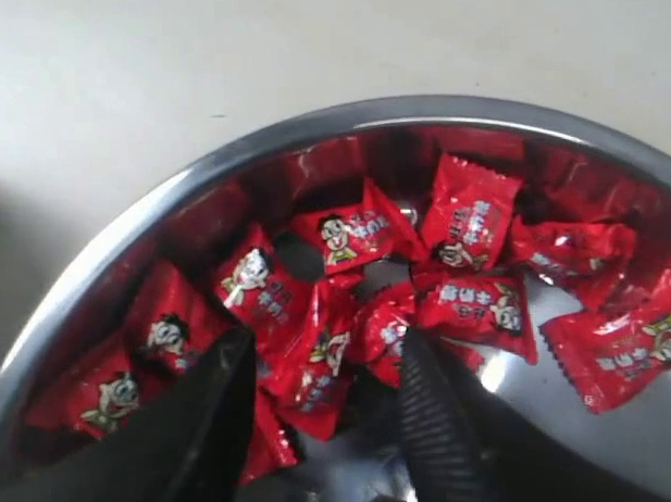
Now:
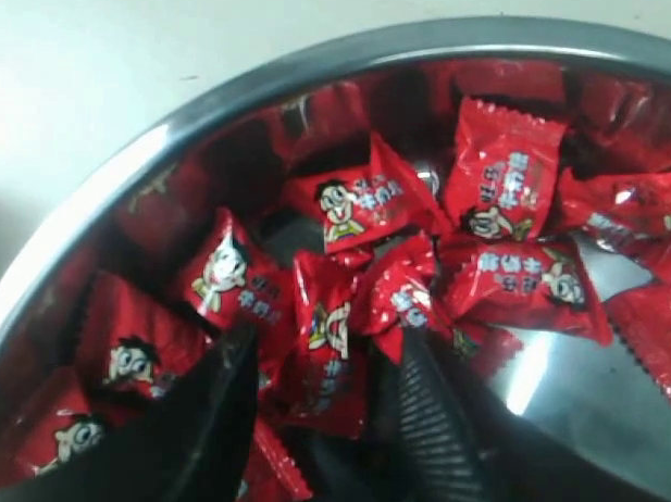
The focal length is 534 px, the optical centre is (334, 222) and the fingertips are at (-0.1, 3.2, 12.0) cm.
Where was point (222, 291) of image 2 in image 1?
[246, 290]
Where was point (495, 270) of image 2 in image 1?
[453, 299]
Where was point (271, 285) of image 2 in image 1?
[285, 290]
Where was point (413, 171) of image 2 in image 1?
[397, 207]
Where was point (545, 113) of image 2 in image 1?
[506, 171]
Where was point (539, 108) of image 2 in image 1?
[502, 166]
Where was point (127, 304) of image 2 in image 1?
[174, 288]
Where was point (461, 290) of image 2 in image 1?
[428, 309]
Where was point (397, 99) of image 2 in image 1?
[390, 151]
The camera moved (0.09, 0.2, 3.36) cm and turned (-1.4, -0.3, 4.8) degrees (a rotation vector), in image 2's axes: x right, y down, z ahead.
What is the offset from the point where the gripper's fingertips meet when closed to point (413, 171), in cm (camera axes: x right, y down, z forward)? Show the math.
Same point in image 1: (397, 207)
Lens distortion: small
Without the rotation = (397, 207) rotated by (1.4, 0.3, -4.8) degrees = (398, 189)
Parallax in y = 189 - 171 = 18 px
Pixels from centre = 189 - 222 = -33 px
Depth = (focal length * move down - pixels from centre * move ahead) / parallax = (534 * 0.2 - (-33) * 3.36) / 18 = (106.8 - (-110.88)) / 18 = 217.68 / 18 = 12.1 cm
Right of the camera = (x - centre x) * depth / focal length = (413 - 334) * 12.1 / 534 = 1.8 cm
Down from the camera = (y - centre y) * depth / focal length = (171 - 222) * 12.1 / 534 = -1.2 cm
Offset = (right, down, depth) - fingertips = (1.8, -1.2, 12.1) - (-0.1, 3.2, 12.0) = (1.9, -4.4, 0.1) cm
Between the fingers? no
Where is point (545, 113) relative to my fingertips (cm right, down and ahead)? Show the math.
Same point in image 1: (506, 171)
Lens distortion: small
Without the rotation = (506, 171) rotated by (1.4, 0.3, -4.8) degrees = (504, 143)
Parallax in x = 504 - 545 = -41 px
Pixels from centre = 504 - 334 = 170 px
Depth = (focal length * move right - pixels from centre * move ahead) / parallax = (534 * 0.09 - 170 * 3.36) / (-41) = (48.06 - 571.2) / (-41) = -523.14 / (-41) = 12.8 cm
Right of the camera = (x - centre x) * depth / focal length = (545 - 334) * 12.8 / 534 = 5.1 cm
Down from the camera = (y - centre y) * depth / focal length = (113 - 222) * 12.8 / 534 = -2.6 cm
Offset = (right, down, depth) - fingertips = (5.1, -2.6, 12.8) - (-0.1, 3.2, 12.0) = (5.2, -5.8, 0.8) cm
Between the fingers? no
